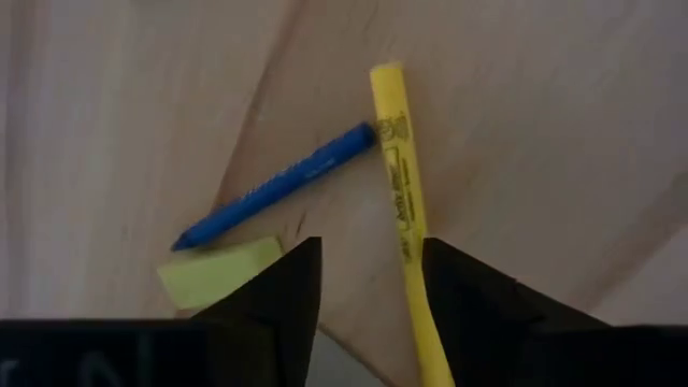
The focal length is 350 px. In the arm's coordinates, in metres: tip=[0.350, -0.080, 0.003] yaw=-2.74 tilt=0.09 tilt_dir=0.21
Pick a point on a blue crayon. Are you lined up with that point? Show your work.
Blue crayon: pixel (347, 145)
Going straight down, the gripper lands at: (379, 236)
Error right in the image: about -0.011 m
Error up in the image: about 0.034 m
Image right, in the arm's axes = (cos(yaw), sin(yaw)) = (cos(-2.74), sin(-2.74)) = (-0.920, -0.391)
Image up, in the arm's axes = (-sin(yaw), cos(yaw)) = (0.391, -0.920)
Move = error right * image right + error up * image up = -0.011 * (-0.920, -0.391) + 0.034 * (0.391, -0.920) = (0.023, -0.027) m
New position = tip + move = (0.350, -0.080) + (0.023, -0.027) = (0.373, -0.107) m
Distance to move = sqrt(0.023^2 + (-0.027)^2) = 0.035 m
Lined up (within 0.02 m)? 0.035 >= 0.02, so no
